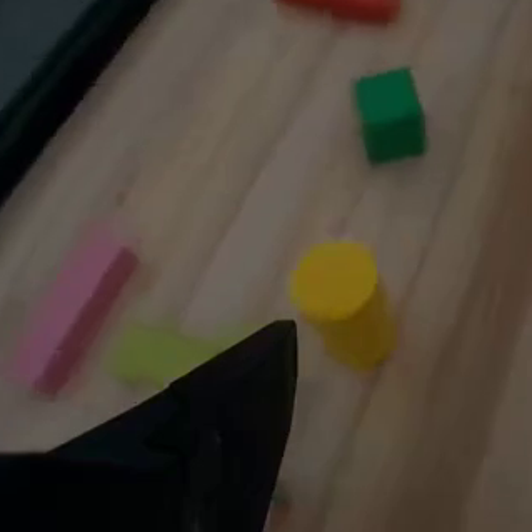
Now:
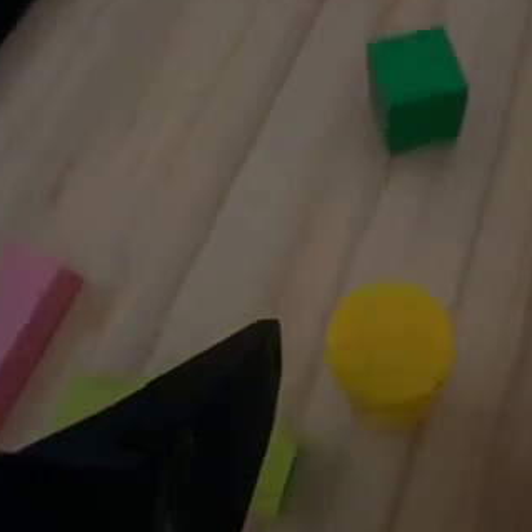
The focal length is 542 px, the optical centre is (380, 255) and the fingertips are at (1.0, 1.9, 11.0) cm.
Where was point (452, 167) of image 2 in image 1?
[418, 174]
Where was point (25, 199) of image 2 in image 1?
[101, 199]
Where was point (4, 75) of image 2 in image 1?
[93, 106]
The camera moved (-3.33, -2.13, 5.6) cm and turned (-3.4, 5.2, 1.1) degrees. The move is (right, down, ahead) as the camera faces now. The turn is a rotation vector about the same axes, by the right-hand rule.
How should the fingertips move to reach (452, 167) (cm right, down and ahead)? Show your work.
Match in image 1: (418, 174)
Lens distortion: small
Corrected for the turn = (418, 174) rotated by (3.4, -5.2, -1.1) degrees = (367, 141)
Disparity in x = 367 - 452 = -85 px
Pixels from centre = 367 - 380 = -13 px
Depth = (focal length · move right - pixels from centre · move ahead) / disparity = (542 · (-3.33) - (-13) · 5.6) / (-85) = (-1804.86 - (-72.8)) / (-85) = -1732.06 / (-85) = 20.4 cm
Right of the camera = (x - centre x) · depth / focal length = (452 - 380) · 20.4 / 542 = 2.7 cm
Down from the camera = (y - centre y) · depth / focal length = (167 - 255) · 20.4 / 542 = -3.3 cm
From the fingertips = (right, down, depth) - fingertips = (2.7, -3.3, 20.4) - (1.0, 1.9, 11.0) = (1.7, -5.2, 9.4) cm
Between the fingers? no
